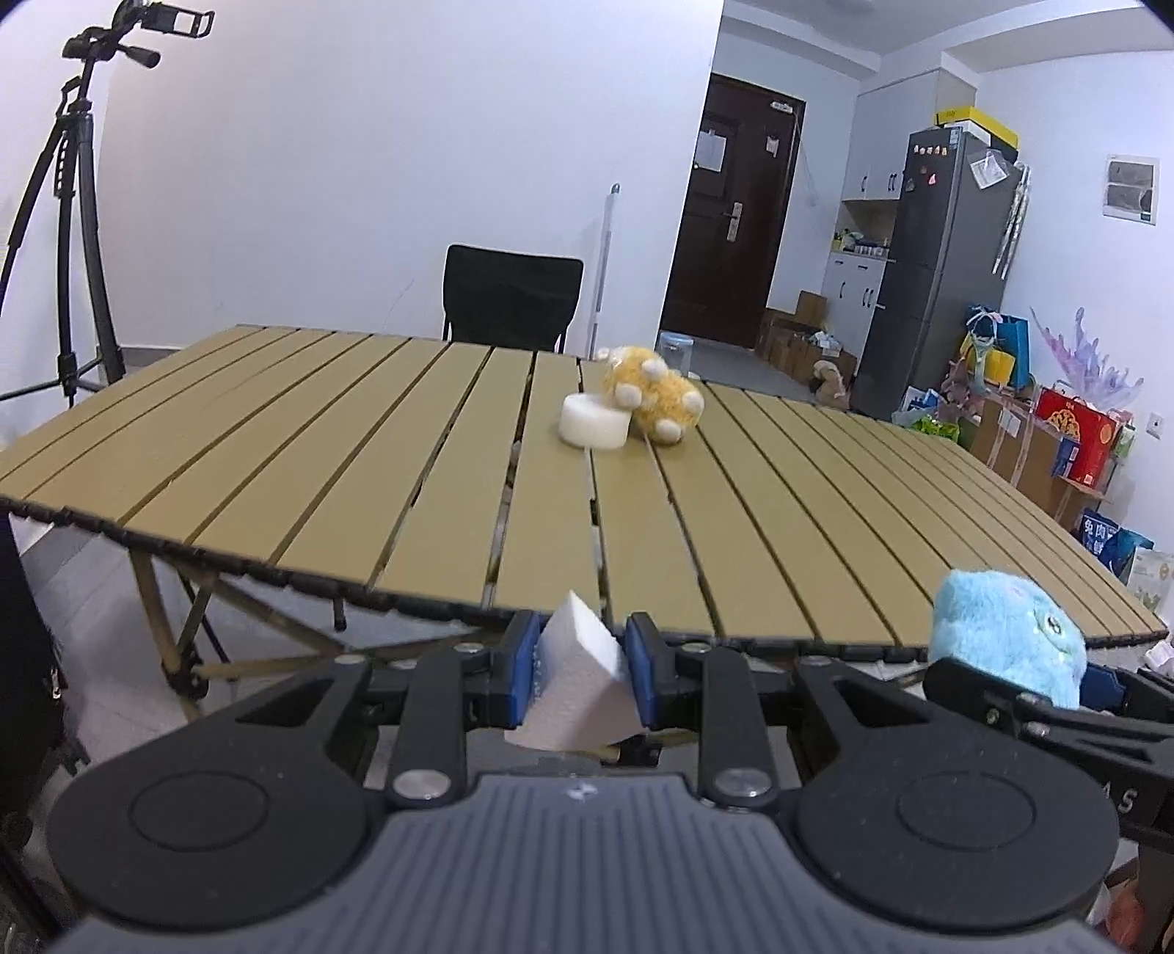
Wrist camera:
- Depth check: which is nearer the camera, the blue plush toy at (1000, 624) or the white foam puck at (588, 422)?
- The blue plush toy
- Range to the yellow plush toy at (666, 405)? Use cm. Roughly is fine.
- 47 centimeters
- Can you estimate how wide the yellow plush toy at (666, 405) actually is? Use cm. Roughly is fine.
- 5 centimeters
